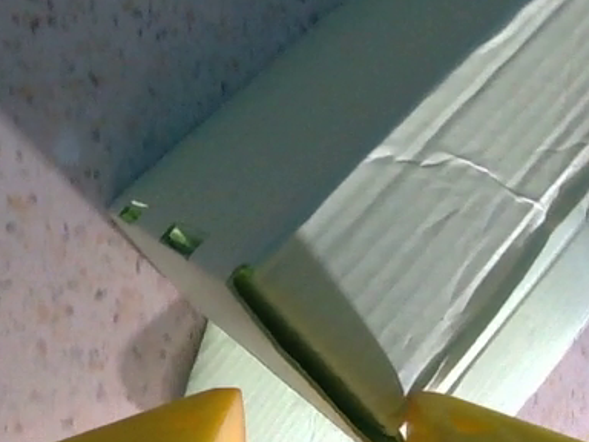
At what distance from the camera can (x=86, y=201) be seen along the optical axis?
0.536 feet

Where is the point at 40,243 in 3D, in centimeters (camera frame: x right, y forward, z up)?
(-6.7, 16.0, -0.6)

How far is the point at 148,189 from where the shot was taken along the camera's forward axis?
0.493 ft

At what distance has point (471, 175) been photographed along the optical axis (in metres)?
0.089

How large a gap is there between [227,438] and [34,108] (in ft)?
0.355

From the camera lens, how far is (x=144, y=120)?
0.166 m

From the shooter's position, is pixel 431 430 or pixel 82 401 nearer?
pixel 431 430

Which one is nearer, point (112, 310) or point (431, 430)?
point (431, 430)

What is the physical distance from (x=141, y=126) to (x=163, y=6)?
3.3cm

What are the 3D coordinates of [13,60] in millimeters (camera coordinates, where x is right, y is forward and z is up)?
(-70, 149, 40)

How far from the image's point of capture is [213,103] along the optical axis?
17.4 cm

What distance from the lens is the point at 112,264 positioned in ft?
0.556

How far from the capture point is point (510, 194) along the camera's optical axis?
0.092 m

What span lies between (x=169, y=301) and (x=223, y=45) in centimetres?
7.7

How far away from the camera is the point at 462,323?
9.2cm

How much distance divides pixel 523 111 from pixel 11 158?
124 mm

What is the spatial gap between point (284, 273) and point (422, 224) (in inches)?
0.88

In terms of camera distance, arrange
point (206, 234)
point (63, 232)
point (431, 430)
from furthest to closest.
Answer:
point (63, 232) > point (206, 234) > point (431, 430)

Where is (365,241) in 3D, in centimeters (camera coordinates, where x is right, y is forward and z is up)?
(1.0, 8.3, -0.3)

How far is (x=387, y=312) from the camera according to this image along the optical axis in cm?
8.6

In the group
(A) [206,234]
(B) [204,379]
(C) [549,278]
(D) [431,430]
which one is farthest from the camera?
(C) [549,278]

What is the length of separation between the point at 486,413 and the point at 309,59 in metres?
0.105

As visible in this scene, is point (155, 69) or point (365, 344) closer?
point (365, 344)
